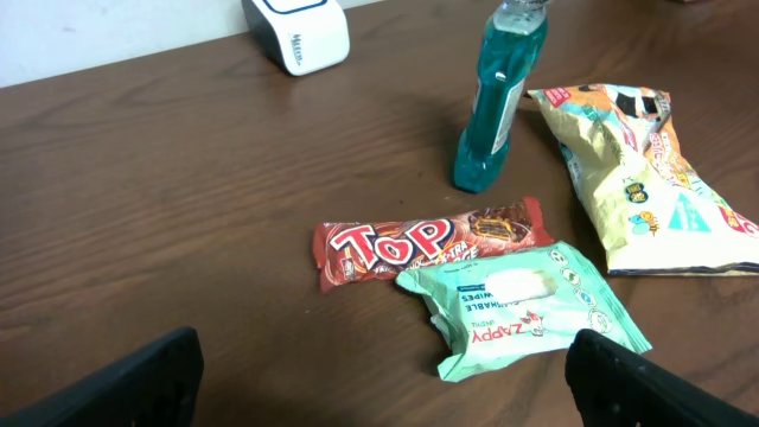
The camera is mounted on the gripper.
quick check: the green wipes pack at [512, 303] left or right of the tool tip right
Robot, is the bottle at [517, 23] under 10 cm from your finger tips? nope
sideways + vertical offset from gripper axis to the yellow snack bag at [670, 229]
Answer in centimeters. right: 18.5 cm, down: 4.4 cm
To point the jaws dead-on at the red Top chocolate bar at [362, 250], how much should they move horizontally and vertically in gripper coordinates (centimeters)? left: 1.2 cm, down: 6.2 cm
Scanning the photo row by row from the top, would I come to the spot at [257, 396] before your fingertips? nope
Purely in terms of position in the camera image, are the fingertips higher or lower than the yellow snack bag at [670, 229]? lower
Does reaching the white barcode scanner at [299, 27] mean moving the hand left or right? left
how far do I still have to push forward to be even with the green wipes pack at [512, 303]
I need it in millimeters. 102 mm
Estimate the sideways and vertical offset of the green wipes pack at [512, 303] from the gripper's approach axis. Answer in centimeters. right: 7.5 cm, down: 6.8 cm
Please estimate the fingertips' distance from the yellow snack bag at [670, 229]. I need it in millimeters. 238 mm
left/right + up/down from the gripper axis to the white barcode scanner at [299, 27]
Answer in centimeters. left: 8.9 cm, up: 7.1 cm
